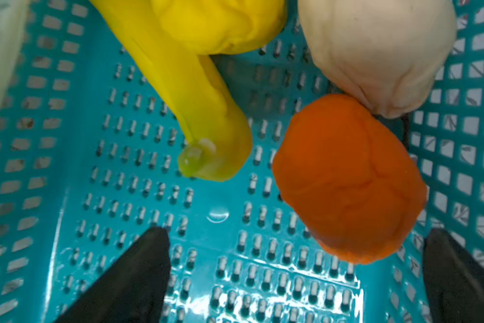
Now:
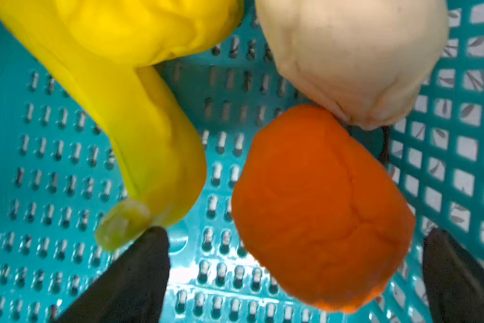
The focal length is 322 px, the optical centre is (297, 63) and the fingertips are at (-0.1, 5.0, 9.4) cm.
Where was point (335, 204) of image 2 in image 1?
[356, 158]
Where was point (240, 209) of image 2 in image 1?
[280, 165]
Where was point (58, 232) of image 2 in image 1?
[125, 196]
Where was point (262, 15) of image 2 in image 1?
[303, 15]
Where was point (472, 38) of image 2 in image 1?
[475, 36]
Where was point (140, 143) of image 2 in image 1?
[201, 114]
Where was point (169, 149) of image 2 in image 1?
[224, 119]
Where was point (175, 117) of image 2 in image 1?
[228, 100]
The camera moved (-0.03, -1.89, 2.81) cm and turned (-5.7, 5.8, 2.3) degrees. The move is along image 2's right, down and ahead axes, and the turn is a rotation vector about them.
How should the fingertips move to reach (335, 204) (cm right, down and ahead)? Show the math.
Same point in image 1: (356, 158)
Lens distortion: small
With the camera's turn undone = (356, 158) rotated by (5.7, -5.8, -2.3) degrees = (325, 121)
Parallax in y = 121 - 204 = -83 px
Pixels from centre = 121 - 63 = 58 px
Depth = (focal length · move down - pixels from centre · move ahead) / parallax = (322 · (-1.89) - 58 · 2.81) / (-83) = (-608.58 - 162.98) / (-83) = -771.56 / (-83) = 9.3 cm
Right of the camera ≈ 1.1 cm
Down from the camera ≈ 3.8 cm
Offset = (right, down, depth) - fingertips = (1.1, 3.8, 9.3) - (-0.1, 5.0, 9.4) = (1.2, -1.2, -0.1) cm
Between the fingers? maybe
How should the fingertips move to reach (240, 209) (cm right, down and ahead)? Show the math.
Same point in image 1: (280, 165)
Lens distortion: small
With the camera's turn undone = (280, 165) rotated by (5.7, -5.8, -2.3) degrees = (251, 133)
Parallax in y = 133 - 209 = -76 px
Pixels from centre = 133 - 63 = 70 px
Depth = (focal length · move down - pixels from centre · move ahead) / parallax = (322 · (-1.89) - 70 · 2.81) / (-76) = (-608.58 - 196.7) / (-76) = -805.28 / (-76) = 10.6 cm
Right of the camera ≈ -1.9 cm
Down from the camera ≈ 4.5 cm
Offset = (right, down, depth) - fingertips = (-1.9, 4.5, 10.6) - (-0.1, 5.0, 9.4) = (-1.8, -0.5, 1.2) cm
Between the fingers? maybe
